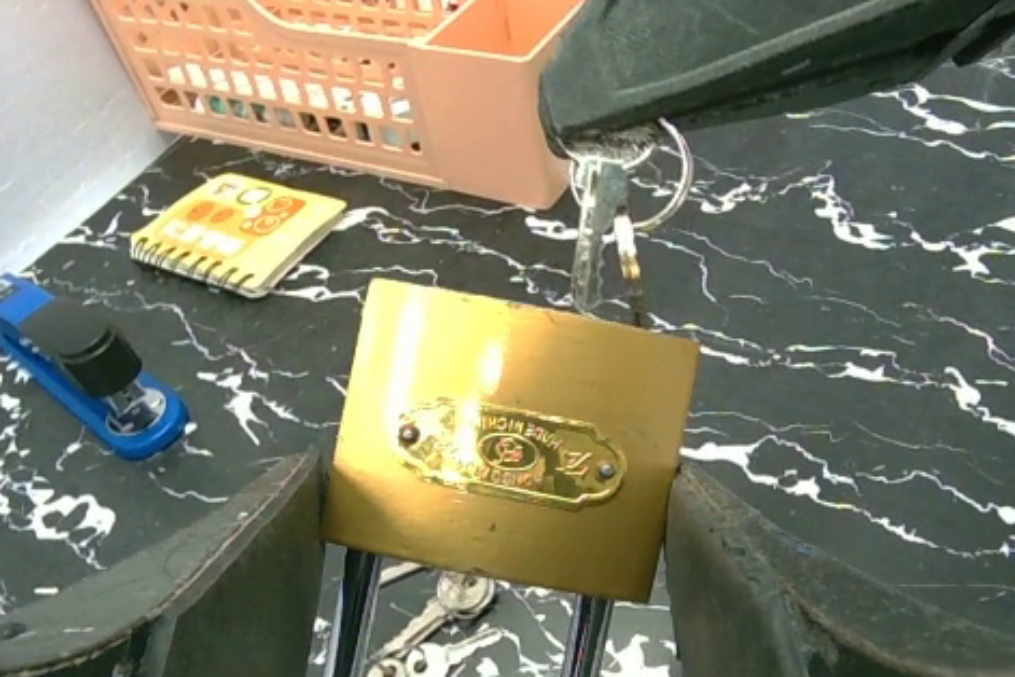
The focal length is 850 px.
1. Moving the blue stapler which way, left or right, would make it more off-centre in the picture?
Left.
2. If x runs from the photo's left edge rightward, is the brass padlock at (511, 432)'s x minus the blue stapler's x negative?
No.
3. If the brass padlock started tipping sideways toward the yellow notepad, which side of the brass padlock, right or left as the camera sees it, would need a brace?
Left.
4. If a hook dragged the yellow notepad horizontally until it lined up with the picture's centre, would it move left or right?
Right.
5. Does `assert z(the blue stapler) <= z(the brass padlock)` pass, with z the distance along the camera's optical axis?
No.
